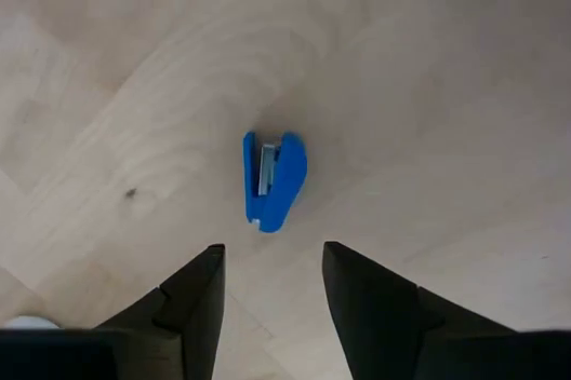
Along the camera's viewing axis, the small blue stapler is 133 mm out.
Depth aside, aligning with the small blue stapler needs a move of 3 mm right and 19 mm up.
